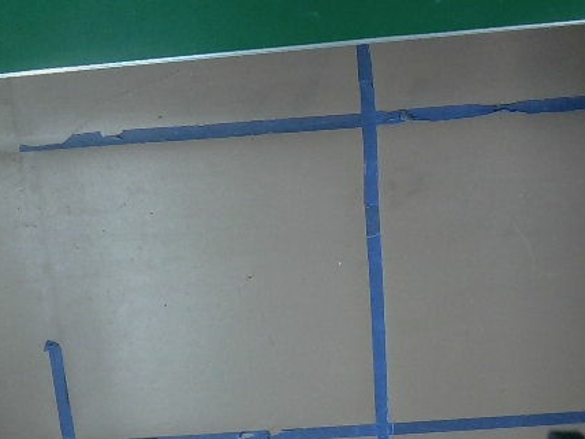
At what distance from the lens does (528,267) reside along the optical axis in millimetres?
465

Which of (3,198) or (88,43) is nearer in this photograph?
(88,43)

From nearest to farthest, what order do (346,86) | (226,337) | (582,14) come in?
(582,14) → (346,86) → (226,337)

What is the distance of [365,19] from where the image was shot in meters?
0.364

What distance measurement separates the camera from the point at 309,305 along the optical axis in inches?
18.71

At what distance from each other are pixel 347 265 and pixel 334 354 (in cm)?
7.1

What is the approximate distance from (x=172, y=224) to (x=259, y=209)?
64mm

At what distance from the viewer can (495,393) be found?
48.6 cm

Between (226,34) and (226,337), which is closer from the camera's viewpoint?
(226,34)

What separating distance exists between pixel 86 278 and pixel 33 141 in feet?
0.347

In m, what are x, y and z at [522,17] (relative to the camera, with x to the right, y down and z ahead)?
(0.132, -0.116, 0.362)

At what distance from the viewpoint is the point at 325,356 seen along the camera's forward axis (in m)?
0.483

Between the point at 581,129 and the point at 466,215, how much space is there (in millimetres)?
99

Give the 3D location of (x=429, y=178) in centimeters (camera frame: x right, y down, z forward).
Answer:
(9.8, -2.9, 45.4)

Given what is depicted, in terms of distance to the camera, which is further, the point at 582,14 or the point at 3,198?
the point at 3,198

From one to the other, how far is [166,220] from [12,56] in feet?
0.493

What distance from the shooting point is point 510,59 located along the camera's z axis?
1.431 ft

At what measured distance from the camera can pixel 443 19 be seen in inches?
14.28

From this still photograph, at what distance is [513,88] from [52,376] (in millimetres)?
402

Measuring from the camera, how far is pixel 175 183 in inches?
18.07

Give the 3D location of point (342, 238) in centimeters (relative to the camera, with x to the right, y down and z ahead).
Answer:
(3.7, 1.4, 46.4)

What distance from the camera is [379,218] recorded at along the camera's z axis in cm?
46.1

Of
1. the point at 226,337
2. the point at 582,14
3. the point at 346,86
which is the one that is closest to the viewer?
the point at 582,14
